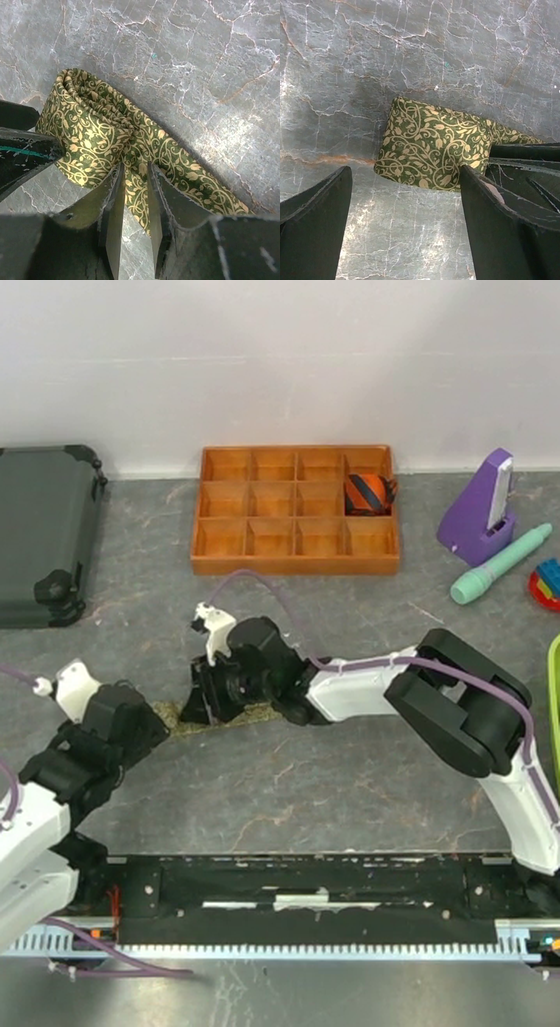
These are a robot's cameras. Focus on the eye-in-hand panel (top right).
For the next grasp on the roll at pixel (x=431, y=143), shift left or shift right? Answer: right
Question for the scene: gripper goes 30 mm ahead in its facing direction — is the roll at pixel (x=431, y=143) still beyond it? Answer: no
